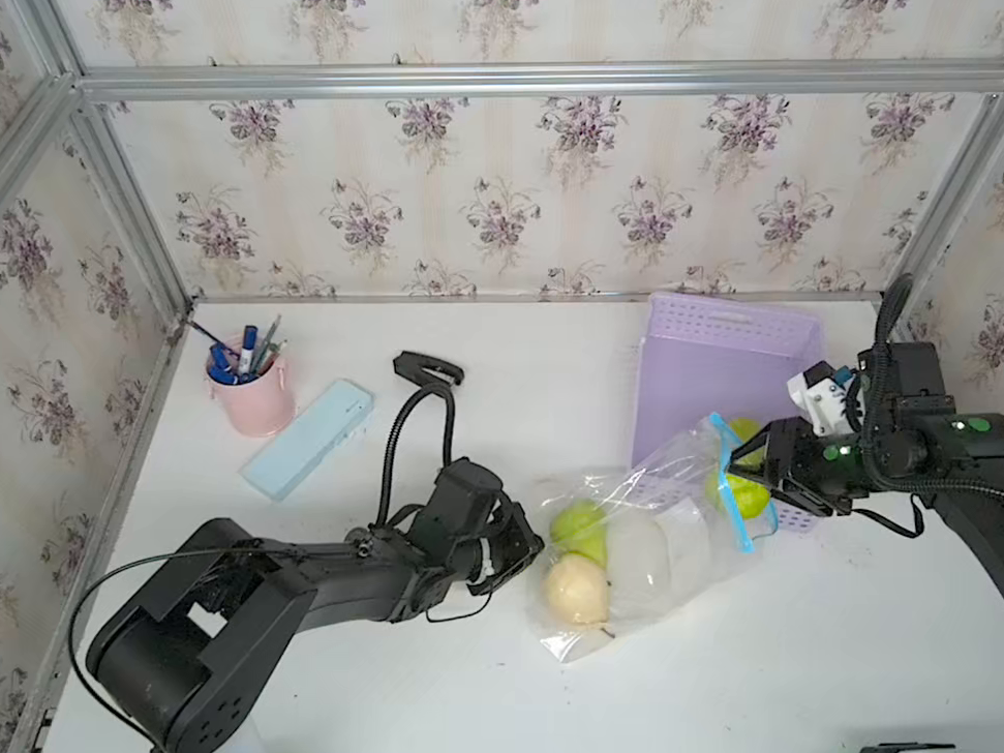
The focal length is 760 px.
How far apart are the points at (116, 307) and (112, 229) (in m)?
0.11
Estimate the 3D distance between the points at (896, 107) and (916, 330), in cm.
38.9
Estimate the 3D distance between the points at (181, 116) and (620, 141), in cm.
60.1
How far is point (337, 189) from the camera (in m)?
1.12
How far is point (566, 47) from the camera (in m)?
0.97
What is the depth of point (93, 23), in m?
0.91
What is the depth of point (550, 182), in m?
1.11
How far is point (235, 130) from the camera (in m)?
1.03
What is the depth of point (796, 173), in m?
1.11
